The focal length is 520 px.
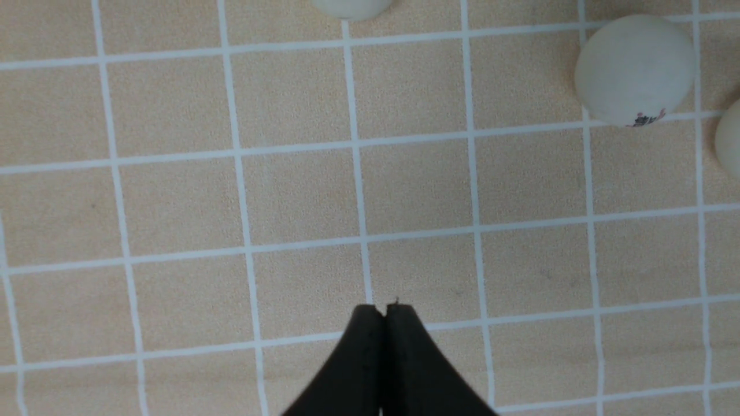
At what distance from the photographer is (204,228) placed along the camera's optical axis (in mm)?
206

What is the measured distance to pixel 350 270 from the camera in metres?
0.211

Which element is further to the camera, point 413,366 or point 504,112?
point 504,112

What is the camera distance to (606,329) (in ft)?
0.722

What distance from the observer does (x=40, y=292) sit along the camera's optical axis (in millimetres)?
205

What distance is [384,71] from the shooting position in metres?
0.205

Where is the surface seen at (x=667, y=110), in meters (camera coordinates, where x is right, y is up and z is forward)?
(0.102, 0.036, 0.181)

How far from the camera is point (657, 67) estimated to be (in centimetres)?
17.3

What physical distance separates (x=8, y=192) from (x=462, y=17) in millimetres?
188

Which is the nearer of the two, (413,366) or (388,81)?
(413,366)

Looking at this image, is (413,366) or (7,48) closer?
(413,366)

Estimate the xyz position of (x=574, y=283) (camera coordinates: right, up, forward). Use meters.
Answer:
(0.084, -0.029, 0.217)

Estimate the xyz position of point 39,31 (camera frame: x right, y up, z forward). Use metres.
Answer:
(-0.125, 0.069, 0.197)

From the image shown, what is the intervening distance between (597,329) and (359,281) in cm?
10.2

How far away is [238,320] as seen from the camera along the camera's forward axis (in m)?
0.211

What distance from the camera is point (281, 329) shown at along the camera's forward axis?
0.212 m

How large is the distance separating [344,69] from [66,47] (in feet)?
0.344

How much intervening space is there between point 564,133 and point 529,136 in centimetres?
1.4

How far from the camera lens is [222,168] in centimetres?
20.4

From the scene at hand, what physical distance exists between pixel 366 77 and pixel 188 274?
0.345 feet

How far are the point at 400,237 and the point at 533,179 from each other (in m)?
0.059
